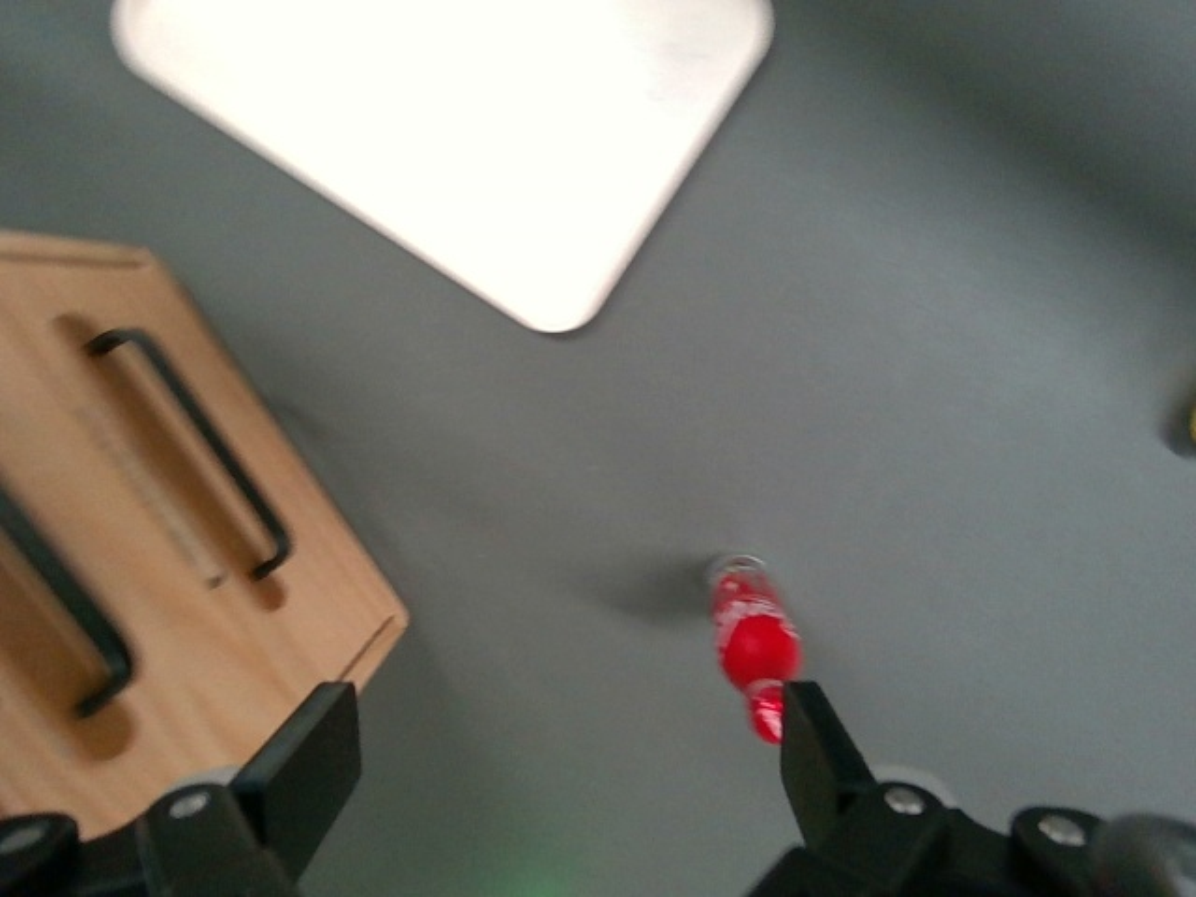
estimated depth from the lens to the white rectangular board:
504 millimetres
